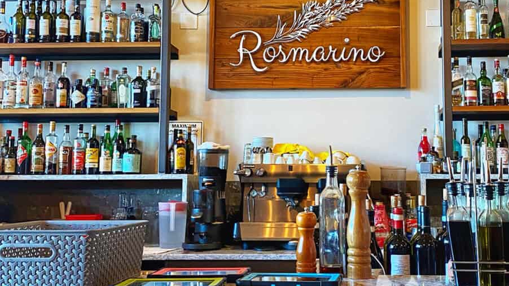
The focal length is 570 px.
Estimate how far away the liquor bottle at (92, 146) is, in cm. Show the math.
Opposite edges: (94, 124), (91, 174)
Actual size ≈ 31.2 cm
Size in the image = √((94 − 91)² + (174 − 124)²) = 50 px
Distance = focal length × actual size / size in the image = 570 × 31.2 / 50 = 355.7 cm
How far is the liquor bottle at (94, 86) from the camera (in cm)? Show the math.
Opposite edges: (93, 68), (93, 107)
Actual size ≈ 24.6 cm
Size in the image = 107 − 68 = 39 px
Distance = focal length × actual size / size in the image = 570 × 24.6 / 39 = 359.5 cm
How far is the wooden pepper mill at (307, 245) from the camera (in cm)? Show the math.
Opposite edges: (306, 210), (306, 272)
Actual size ≈ 16.9 cm
Size in the image = 272 − 210 = 62 px
Distance = focal length × actual size / size in the image = 570 × 16.9 / 62 = 155.4 cm
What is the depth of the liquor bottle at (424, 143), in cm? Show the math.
Opposite edges: (425, 128), (419, 161)
Actual size ≈ 20.9 cm
Size in the image = √((425 − 419)² + (161 − 128)²) = 34 px
Distance = focal length × actual size / size in the image = 570 × 20.9 / 34 = 350.4 cm
